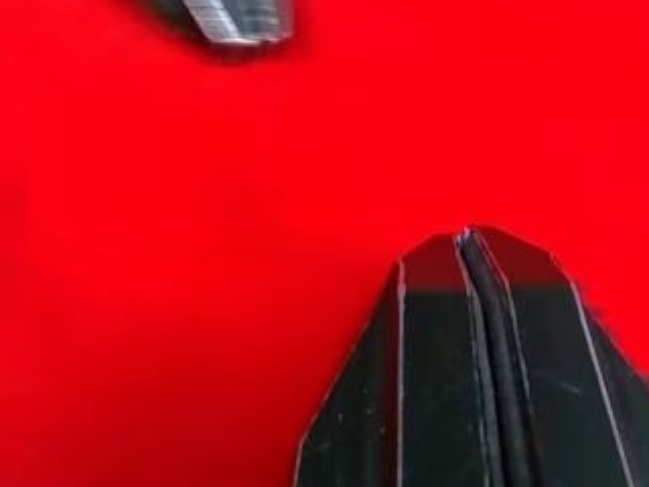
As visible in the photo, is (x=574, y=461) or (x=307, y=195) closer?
(x=574, y=461)

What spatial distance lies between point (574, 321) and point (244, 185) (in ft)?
0.182

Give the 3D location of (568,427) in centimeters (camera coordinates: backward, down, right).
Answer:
(-6.0, 1.4, 1.9)

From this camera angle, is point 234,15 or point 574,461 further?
point 234,15

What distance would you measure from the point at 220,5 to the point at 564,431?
8.5 centimetres

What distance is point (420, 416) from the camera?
6.3cm

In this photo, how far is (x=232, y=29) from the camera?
0.119 m

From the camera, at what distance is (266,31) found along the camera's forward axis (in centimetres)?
12.0

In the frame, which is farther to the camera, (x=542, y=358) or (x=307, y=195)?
(x=307, y=195)

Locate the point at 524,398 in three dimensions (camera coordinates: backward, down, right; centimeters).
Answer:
(-6.3, 1.2, 1.6)

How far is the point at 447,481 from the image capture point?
0.058 metres

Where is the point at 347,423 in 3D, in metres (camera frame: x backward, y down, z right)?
(-0.065, 0.014, 0.002)

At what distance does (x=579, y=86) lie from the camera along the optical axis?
119 millimetres

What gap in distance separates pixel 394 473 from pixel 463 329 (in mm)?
15

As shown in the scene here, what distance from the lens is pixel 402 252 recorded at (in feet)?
0.346

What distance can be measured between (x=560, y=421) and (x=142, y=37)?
8.9 centimetres

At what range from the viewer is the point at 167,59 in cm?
12.0

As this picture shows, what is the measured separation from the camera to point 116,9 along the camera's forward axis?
124 mm

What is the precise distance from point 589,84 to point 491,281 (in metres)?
0.058

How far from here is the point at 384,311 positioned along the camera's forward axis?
7.6cm

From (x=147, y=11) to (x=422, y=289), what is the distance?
0.241 feet
